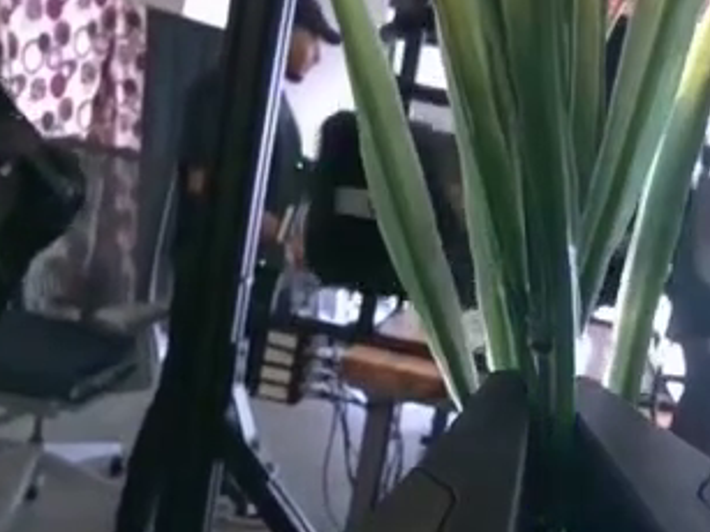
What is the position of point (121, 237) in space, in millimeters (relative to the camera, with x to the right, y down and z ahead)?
(-966, -121, 3404)

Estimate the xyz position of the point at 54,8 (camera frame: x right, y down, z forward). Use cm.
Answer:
(-113.9, -99.8, 315.9)

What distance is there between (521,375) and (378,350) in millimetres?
1636

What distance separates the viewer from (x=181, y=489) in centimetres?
60.0

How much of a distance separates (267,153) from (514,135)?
0.482 metres

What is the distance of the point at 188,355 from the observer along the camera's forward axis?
0.588 m

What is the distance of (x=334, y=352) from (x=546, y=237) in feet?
5.515

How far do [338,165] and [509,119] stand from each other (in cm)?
16.8

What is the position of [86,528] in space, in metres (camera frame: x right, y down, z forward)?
(-0.755, 0.755, 2.291)

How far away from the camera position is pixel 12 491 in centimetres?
236.7

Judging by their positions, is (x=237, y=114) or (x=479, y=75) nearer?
(x=479, y=75)

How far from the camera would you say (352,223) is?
0.858 feet

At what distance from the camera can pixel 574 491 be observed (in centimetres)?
9.0

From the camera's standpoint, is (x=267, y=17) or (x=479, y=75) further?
(x=267, y=17)

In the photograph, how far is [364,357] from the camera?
1.681 meters

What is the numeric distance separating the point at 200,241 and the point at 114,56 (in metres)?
3.197

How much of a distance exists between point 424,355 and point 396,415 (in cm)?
14.8

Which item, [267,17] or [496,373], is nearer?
[496,373]

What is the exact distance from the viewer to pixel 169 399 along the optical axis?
0.596 metres

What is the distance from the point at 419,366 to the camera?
5.392 feet

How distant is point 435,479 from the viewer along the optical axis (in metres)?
0.072
